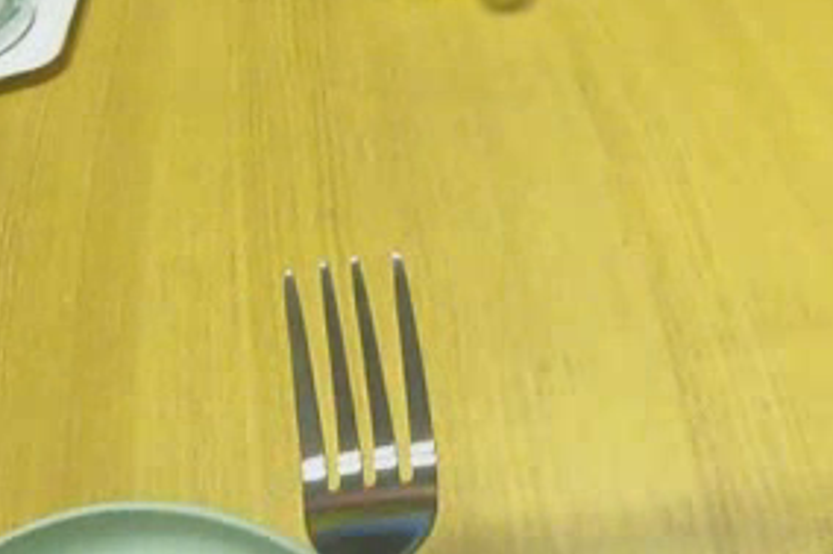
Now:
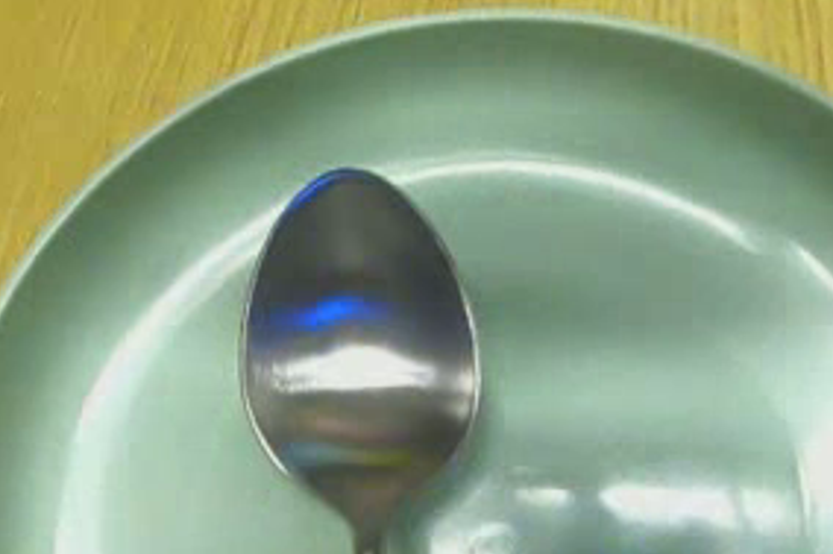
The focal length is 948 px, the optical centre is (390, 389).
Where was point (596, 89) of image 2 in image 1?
[139, 546]
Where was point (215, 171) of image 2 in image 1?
out of view
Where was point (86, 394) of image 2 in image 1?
out of view
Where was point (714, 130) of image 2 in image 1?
out of view
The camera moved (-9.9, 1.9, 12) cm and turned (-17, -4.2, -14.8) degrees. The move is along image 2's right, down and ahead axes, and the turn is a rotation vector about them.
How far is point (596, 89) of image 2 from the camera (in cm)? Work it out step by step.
Same point in image 1: (139, 546)
Lens distortion: too large to triangulate
Depth ≈ 17.5 cm
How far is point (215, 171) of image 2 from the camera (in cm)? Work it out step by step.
Same point in image 1: out of view, so can't triangulate
Depth ≈ 18.4 cm
